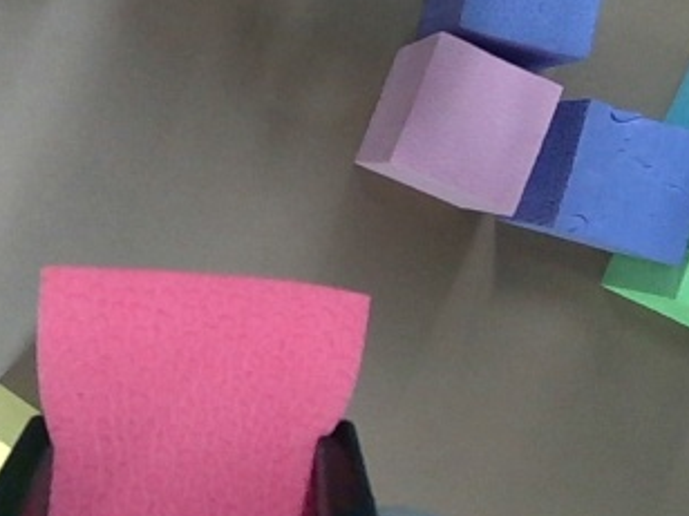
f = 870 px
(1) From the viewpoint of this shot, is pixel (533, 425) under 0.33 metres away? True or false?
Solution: False.
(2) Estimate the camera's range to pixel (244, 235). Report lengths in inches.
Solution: 16.3 inches.
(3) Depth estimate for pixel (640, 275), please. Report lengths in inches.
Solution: 16.9 inches.
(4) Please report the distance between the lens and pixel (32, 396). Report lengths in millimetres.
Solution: 399 millimetres.
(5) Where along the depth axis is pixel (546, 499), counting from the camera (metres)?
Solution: 0.464 metres.
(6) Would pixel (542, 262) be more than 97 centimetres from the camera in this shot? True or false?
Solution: False.
